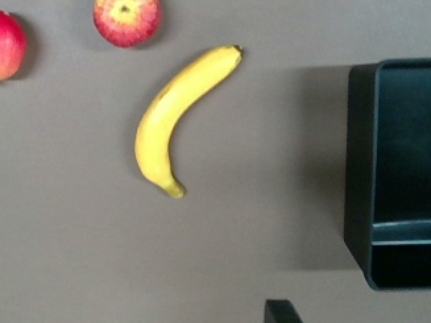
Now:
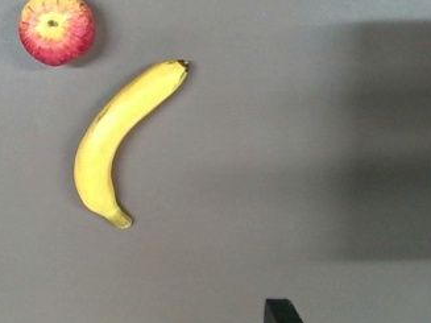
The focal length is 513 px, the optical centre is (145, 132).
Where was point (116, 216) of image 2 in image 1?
[171, 186]
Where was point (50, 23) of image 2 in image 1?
[123, 8]
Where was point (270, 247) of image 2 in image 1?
[310, 218]
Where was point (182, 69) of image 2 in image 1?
[237, 53]
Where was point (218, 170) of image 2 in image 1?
[264, 147]
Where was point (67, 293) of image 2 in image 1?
[122, 255]
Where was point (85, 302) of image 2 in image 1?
[138, 264]
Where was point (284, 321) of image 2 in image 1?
on the gripper
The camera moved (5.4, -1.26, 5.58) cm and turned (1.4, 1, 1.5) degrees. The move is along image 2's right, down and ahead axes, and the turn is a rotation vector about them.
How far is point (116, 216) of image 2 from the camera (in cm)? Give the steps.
In image 1: (171, 186)
Lens distortion: small
Corrected for the turn = (171, 186) rotated by (-1.4, -1, -1.5) degrees = (164, 198)
Parallax in x = 164 − 116 = 48 px
Pixels from centre = 164 − 145 = 19 px
Depth = (focal length × move right − pixels from centre × move ahead) ÷ parallax = (513 × 5.4 − 19 × 5.58) ÷ 48 = (2770.2 − 106.02) ÷ 48 = 2664.18 ÷ 48 = 55.5 cm
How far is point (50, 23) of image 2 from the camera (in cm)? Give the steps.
In image 1: (123, 8)
Lens distortion: small
Corrected for the turn = (123, 8) rotated by (-1.4, -1, -1.5) degrees = (111, 22)
Parallax in x = 111 − 50 = 61 px
Pixels from centre = 111 − 145 = -34 px
Depth = (focal length × move right − pixels from centre × move ahead) ÷ parallax = (513 × 5.4 − (-34) × 5.58) ÷ 61 = (2770.2 − (-189.72)) ÷ 61 = 2959.92 ÷ 61 = 48.5 cm
